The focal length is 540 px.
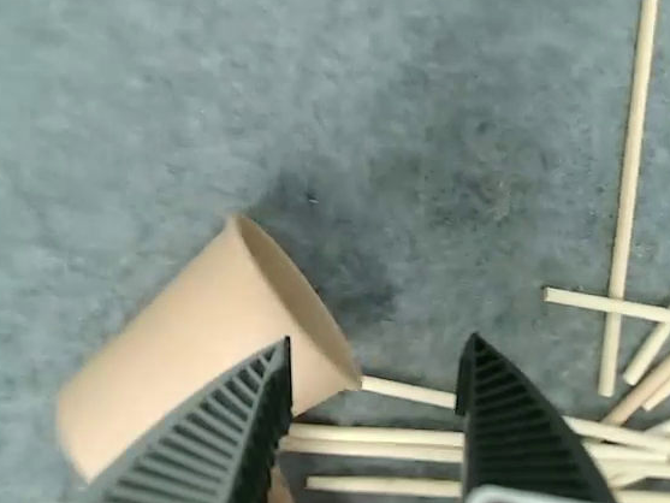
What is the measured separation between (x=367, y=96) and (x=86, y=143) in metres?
0.112

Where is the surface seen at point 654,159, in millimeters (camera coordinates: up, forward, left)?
(39, 233, -136)

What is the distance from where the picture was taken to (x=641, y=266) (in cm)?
23.3

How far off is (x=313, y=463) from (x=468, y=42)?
0.604 feet

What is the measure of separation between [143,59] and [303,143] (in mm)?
69

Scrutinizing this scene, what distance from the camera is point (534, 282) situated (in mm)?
229

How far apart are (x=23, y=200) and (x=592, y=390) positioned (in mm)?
244

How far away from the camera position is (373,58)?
0.220 metres

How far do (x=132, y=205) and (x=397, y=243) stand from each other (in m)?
0.106

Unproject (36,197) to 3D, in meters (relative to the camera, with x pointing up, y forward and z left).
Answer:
(0.021, 0.210, 0.115)

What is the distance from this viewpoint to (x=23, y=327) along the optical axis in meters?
0.211

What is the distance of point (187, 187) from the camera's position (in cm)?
21.5

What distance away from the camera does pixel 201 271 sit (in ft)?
0.530

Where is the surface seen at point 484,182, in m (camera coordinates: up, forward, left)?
(0.029, 0.226, -0.062)

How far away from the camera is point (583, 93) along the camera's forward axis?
22.9 centimetres

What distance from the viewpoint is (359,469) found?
0.226 meters

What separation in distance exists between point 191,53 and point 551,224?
0.162m

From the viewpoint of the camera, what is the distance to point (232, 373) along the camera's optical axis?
11.1 cm
